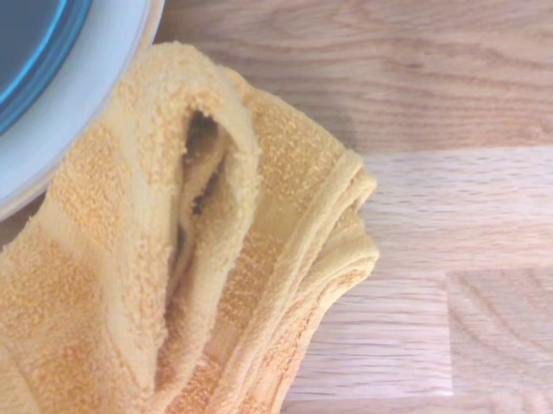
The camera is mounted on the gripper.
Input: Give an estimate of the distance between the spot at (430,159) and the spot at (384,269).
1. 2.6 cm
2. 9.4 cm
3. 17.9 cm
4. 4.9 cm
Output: 4
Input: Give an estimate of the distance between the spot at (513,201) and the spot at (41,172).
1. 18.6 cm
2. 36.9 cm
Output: 1
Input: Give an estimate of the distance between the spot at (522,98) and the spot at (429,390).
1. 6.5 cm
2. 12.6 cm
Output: 2
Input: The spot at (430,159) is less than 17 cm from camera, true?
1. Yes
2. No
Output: 2
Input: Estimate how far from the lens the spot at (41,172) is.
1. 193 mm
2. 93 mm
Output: 1
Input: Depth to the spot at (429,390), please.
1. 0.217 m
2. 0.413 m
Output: 1
